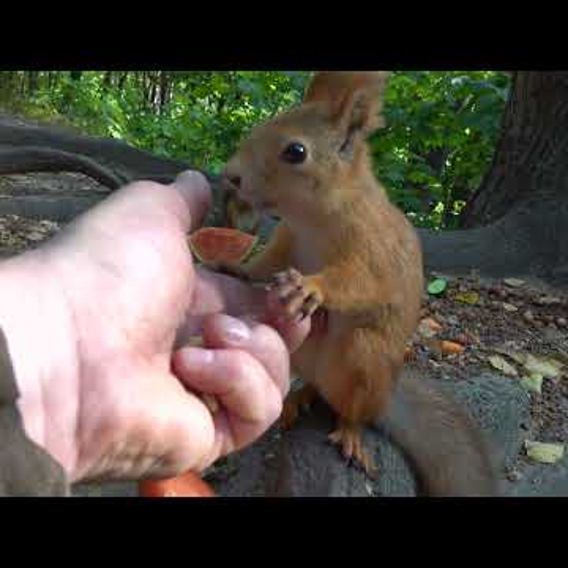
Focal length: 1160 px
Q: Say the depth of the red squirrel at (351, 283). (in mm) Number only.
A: 525
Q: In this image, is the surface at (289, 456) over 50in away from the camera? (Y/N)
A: N.
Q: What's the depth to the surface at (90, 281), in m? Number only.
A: 0.406
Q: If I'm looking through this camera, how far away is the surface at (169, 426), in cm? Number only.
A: 41.0
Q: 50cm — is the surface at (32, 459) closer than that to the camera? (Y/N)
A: Y.
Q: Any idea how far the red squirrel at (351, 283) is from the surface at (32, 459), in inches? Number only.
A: 8.5
